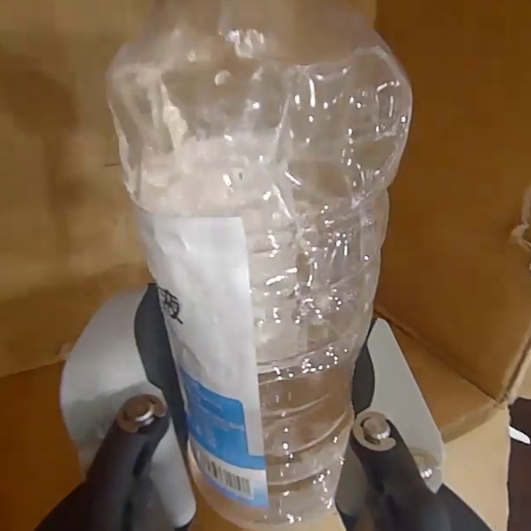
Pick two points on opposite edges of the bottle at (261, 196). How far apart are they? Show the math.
Physical size ≈ 5.5 cm
Edges: (129, 196), (388, 196)
Size in the image = 388 − 129 = 259 px
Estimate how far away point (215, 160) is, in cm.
7.5
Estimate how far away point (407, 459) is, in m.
0.084
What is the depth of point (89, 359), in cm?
10.3
